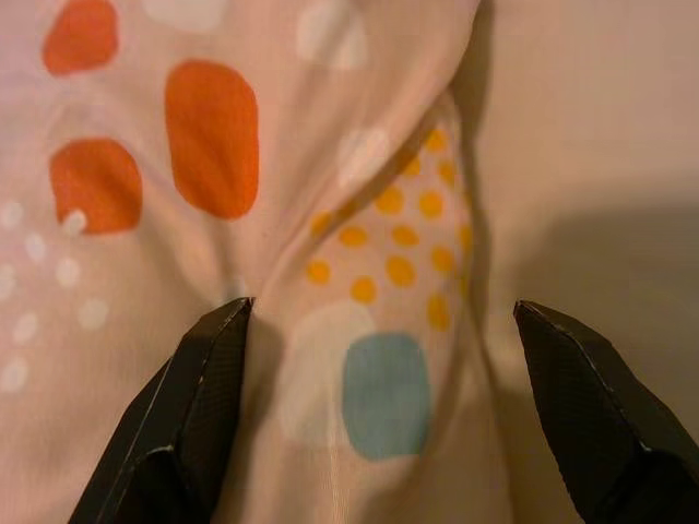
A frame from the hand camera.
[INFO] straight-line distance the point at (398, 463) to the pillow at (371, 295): 3.5 centimeters
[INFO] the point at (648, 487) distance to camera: 6.7 centimeters
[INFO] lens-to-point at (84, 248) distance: 10.0 centimeters
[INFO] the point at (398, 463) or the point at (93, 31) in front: the point at (398, 463)
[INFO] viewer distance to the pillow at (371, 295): 10.0 centimeters
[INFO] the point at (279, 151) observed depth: 10.6 centimeters
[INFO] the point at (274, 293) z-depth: 10.0 centimeters
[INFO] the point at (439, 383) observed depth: 9.7 centimeters
